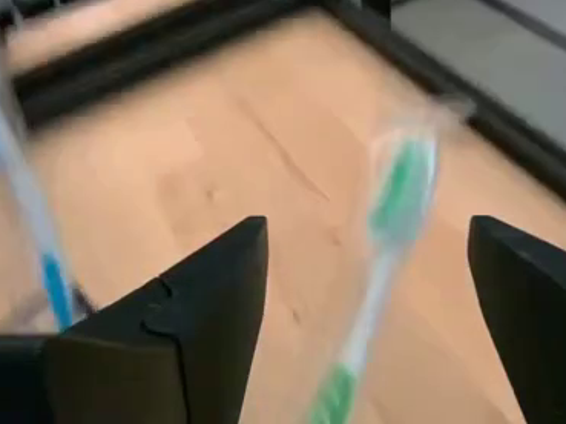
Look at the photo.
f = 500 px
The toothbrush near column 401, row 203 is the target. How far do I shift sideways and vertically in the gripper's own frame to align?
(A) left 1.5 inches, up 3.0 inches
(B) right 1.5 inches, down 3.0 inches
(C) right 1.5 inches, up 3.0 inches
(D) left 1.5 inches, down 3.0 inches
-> B
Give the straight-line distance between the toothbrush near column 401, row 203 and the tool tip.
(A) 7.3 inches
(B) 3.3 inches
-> A
